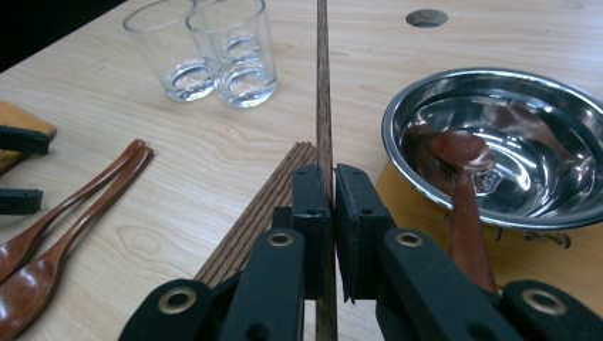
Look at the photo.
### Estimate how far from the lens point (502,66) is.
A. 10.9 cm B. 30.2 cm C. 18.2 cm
B

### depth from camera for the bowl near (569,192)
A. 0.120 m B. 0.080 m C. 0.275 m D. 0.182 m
D

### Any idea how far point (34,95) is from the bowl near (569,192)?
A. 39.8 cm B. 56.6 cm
B

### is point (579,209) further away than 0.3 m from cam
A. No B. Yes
A

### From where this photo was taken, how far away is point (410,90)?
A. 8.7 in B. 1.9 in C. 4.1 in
A

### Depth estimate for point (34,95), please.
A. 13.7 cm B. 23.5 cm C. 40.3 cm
C

